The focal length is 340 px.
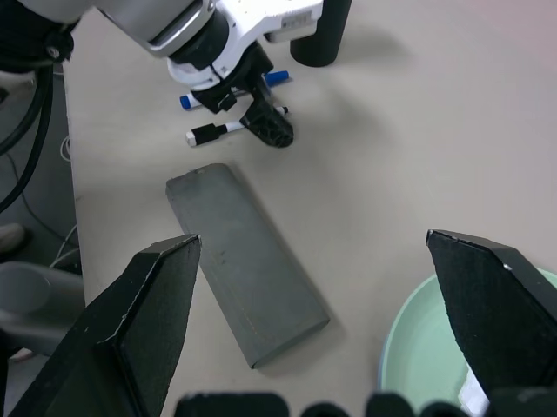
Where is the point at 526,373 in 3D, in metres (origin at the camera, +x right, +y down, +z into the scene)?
(0.048, 0.032, 0.065)

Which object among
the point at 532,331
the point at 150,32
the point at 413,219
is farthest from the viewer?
the point at 413,219

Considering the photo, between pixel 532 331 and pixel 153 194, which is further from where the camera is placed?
pixel 153 194

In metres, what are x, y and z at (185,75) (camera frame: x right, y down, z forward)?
(-0.064, -0.099, 0.253)

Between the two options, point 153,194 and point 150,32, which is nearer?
point 150,32

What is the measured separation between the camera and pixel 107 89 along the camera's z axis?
36.6 centimetres

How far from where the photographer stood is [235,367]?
22.0 centimetres

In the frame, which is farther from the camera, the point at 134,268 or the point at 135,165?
the point at 135,165

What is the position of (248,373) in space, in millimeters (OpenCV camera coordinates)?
(-16, 105, 219)

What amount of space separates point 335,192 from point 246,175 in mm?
79

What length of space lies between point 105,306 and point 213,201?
0.696 feet

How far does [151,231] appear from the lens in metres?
0.276

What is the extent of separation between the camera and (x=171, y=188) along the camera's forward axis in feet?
0.910

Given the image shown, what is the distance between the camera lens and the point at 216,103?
0.286 metres

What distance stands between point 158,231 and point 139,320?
0.222 meters

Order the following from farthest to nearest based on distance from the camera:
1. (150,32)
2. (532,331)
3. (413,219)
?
1. (413,219)
2. (150,32)
3. (532,331)

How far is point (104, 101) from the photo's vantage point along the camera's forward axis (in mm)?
357

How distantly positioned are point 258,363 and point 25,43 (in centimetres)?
23.1

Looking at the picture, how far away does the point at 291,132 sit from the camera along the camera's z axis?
323 mm

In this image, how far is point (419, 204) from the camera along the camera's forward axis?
0.292m

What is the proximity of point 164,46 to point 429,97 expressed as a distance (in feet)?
0.928

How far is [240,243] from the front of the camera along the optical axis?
0.841ft

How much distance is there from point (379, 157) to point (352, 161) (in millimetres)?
26
